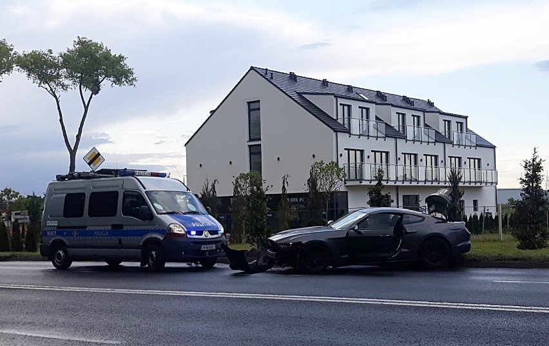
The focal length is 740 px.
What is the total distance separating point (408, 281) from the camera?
13.4 m

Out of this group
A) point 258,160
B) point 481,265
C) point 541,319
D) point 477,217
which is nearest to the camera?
point 541,319

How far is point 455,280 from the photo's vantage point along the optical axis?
13.4 m

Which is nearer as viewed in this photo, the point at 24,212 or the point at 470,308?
the point at 470,308

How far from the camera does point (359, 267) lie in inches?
669

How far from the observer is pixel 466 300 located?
35.1 feet

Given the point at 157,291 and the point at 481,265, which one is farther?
the point at 481,265

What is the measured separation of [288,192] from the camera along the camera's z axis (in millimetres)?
47938

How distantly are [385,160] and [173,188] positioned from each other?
111 ft

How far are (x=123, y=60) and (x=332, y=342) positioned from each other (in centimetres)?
4745

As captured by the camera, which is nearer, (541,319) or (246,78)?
(541,319)

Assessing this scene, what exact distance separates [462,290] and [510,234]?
1694 centimetres

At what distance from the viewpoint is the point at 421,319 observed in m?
9.22

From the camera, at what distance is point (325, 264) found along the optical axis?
15.7 metres

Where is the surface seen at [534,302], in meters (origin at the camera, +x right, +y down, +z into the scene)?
(3.66, 1.82, 10.39)

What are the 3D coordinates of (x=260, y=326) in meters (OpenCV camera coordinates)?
(-0.18, 1.90, 9.13)

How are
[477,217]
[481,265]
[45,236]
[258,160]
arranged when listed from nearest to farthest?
[481,265]
[45,236]
[477,217]
[258,160]

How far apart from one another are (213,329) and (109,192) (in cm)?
1006

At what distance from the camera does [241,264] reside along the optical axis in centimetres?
1627

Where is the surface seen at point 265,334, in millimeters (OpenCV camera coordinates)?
(-109, 1881, 8617)

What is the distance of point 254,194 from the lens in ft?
71.6

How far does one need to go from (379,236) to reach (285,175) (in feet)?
103

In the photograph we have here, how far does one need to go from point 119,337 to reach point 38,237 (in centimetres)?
2258
